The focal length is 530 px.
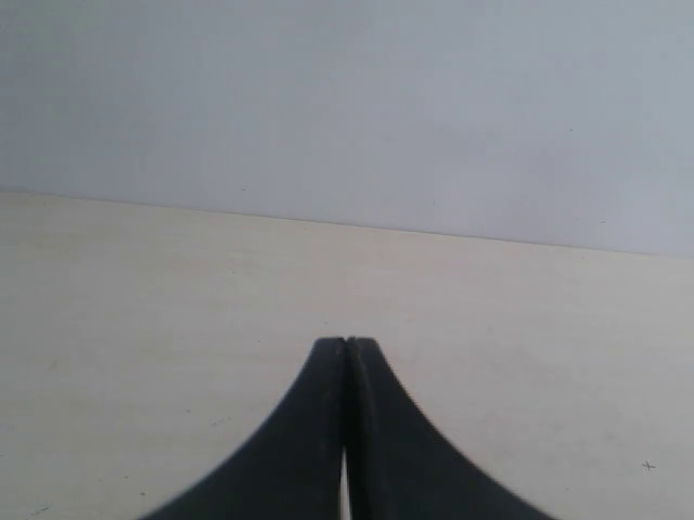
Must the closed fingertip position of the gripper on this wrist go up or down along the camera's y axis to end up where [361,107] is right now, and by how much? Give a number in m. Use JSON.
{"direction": "up", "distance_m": 0.185}

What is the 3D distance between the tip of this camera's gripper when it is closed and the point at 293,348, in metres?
0.354

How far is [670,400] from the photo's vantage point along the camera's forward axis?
480mm

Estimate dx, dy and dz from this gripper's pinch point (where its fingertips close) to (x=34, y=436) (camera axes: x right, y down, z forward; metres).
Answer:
(-0.201, 0.096, 0.226)

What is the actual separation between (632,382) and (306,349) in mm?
301

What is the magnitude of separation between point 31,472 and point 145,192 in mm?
411

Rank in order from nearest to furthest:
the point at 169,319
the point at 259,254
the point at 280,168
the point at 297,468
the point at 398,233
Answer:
the point at 297,468 < the point at 169,319 < the point at 259,254 < the point at 280,168 < the point at 398,233

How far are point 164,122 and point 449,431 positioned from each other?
466 millimetres

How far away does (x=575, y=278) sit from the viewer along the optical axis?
0.677 m

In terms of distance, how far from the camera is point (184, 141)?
0.646 m

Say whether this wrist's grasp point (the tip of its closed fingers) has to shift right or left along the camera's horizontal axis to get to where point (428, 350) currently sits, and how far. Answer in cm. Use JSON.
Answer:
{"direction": "right", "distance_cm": 7.6}

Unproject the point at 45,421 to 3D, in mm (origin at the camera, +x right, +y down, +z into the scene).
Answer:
(-198, 123, 357)

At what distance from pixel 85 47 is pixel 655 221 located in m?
0.755

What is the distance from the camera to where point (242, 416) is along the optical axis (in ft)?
1.269

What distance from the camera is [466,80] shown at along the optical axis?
627 millimetres

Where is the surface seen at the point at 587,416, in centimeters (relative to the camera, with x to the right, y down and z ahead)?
(19.8, 14.8, 44.1)

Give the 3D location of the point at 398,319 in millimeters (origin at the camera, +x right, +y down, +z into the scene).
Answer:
(53, 82, 530)

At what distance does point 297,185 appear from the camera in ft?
2.238

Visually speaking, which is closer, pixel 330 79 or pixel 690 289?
pixel 330 79

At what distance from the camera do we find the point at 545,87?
637 mm

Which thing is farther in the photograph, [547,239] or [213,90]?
[547,239]

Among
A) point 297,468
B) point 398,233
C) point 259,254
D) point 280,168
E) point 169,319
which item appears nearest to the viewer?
point 297,468

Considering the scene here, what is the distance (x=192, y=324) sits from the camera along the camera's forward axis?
475 mm

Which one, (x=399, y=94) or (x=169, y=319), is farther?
(x=399, y=94)

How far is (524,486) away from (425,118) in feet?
1.382

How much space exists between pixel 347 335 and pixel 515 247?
1.134ft

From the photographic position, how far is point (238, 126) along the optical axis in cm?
63.9
